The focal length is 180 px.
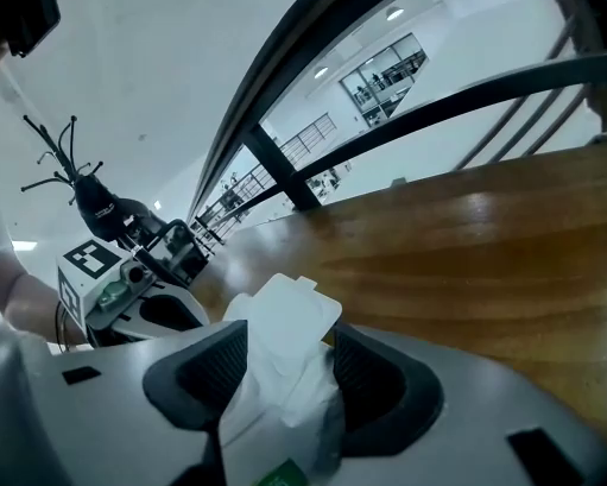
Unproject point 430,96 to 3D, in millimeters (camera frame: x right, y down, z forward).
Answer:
(1010, -1099, 977)

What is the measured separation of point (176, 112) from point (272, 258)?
4461mm

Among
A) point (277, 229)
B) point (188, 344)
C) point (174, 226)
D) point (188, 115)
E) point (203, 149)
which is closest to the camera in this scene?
point (188, 344)

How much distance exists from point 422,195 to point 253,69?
1.109 ft

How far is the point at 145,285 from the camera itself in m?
0.163

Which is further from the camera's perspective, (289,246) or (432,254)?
(289,246)

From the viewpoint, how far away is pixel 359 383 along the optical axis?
0.225 feet

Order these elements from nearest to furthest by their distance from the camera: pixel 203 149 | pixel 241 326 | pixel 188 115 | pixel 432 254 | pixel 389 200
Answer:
pixel 241 326
pixel 432 254
pixel 389 200
pixel 188 115
pixel 203 149

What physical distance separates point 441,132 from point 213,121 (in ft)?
15.196

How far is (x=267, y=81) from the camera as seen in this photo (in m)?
0.243

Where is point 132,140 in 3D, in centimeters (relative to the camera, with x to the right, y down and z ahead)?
(-327.4, -195.2, 224.2)

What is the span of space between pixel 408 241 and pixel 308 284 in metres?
0.108

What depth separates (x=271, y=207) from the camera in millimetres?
4777

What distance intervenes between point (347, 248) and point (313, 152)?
6459 millimetres

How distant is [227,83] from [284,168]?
4887 mm

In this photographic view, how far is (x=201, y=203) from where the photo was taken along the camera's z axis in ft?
3.396

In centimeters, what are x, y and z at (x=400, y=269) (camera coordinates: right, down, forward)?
(7.7, 2.1, 13.4)

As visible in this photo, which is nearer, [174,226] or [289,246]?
[289,246]

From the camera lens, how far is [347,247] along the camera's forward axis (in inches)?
7.68

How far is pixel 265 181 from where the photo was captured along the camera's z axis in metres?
4.919

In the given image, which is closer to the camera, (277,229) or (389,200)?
(389,200)

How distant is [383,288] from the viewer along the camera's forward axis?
5.23 inches

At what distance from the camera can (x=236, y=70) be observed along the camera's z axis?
305.3 centimetres
